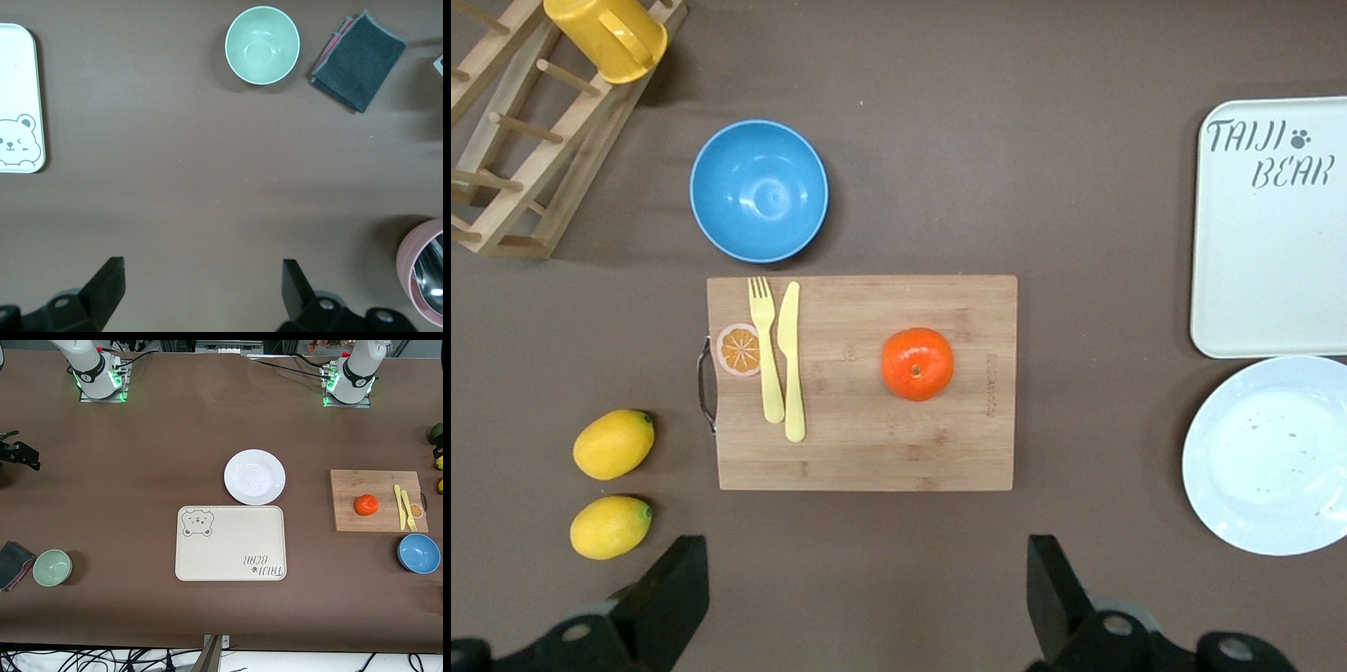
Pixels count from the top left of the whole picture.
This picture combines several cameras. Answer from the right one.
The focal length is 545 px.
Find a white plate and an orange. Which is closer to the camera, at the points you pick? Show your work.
White plate: at (1270, 453), depth ≈ 60.2 cm
Orange: at (917, 364), depth ≈ 52.4 cm
Compare the depths: 52.4 < 60.2
Closer to the camera: orange
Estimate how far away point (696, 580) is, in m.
0.144
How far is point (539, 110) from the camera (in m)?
0.569
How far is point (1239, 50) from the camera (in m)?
0.546
